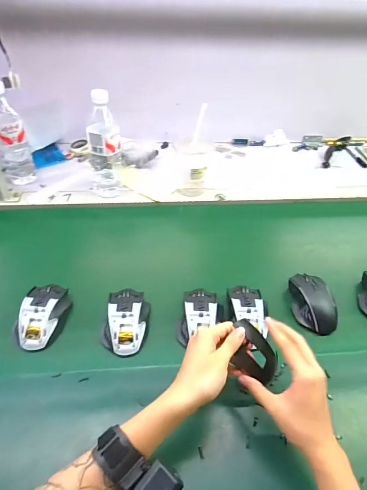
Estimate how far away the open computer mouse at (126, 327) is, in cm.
55.2
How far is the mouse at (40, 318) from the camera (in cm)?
55.3
